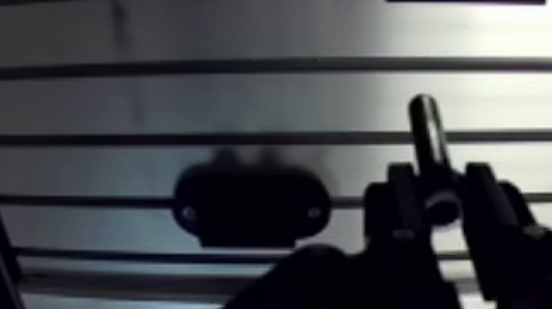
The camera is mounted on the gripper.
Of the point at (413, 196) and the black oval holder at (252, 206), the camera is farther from the black oval holder at (252, 206).
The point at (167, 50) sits 37.5 centimetres from the camera.
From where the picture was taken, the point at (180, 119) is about 40.0 centimetres away.
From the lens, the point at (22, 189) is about 44.0 centimetres away.
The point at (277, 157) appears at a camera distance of 41.2 centimetres.
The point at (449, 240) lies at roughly 44.2 centimetres from the camera.
